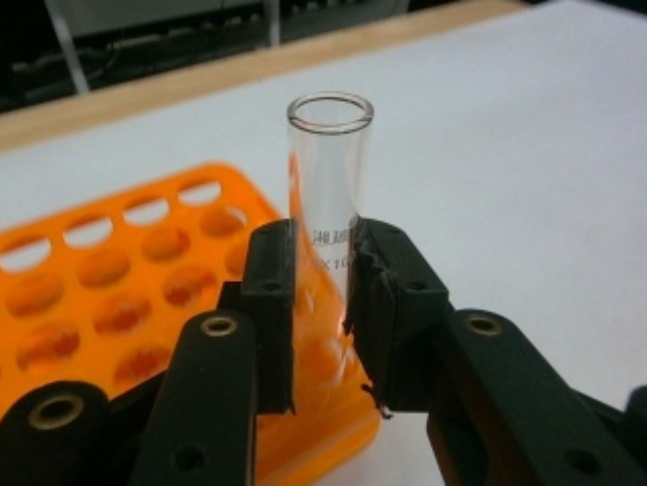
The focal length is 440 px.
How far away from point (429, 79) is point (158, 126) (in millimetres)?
216

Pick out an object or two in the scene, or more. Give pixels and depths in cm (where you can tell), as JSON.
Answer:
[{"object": "clear glass test tube", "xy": [326, 160]}, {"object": "orange rack", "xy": [57, 304], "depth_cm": 13.2}]

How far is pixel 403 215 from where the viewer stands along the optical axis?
244 mm

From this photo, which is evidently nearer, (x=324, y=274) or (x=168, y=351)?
(x=324, y=274)

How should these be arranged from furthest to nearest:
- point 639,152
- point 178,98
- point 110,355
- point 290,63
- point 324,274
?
1. point 290,63
2. point 178,98
3. point 639,152
4. point 110,355
5. point 324,274

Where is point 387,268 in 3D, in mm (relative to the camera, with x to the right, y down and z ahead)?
(11, 5, 80)

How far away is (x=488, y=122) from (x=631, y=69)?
17.0cm

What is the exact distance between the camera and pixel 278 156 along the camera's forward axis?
0.28 meters

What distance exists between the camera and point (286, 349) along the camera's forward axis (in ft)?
0.26

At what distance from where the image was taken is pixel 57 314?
130mm

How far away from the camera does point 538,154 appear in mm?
293

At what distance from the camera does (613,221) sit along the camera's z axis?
25.0 centimetres

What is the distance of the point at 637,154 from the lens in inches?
11.78

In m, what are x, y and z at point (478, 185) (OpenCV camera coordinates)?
(0.090, -0.034, 0.267)

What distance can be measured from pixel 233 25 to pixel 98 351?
2222 millimetres

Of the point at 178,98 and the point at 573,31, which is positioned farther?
the point at 573,31

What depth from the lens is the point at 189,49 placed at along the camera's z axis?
6.021ft

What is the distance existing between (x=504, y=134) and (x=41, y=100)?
5.879 ft
